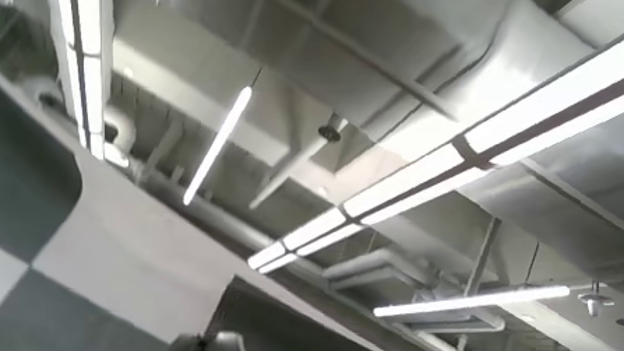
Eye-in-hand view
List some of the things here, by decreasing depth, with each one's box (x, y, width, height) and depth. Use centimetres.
1. fluorescent ceiling light: [183, 87, 70, 119], 389.8 cm
2. fluorescent ceiling light: [82, 56, 23, 78], 355.2 cm
3. fluorescent ceiling light: [374, 285, 196, 32], 324.8 cm
4. fluorescent ceiling light: [343, 145, 120, 72], 218.2 cm

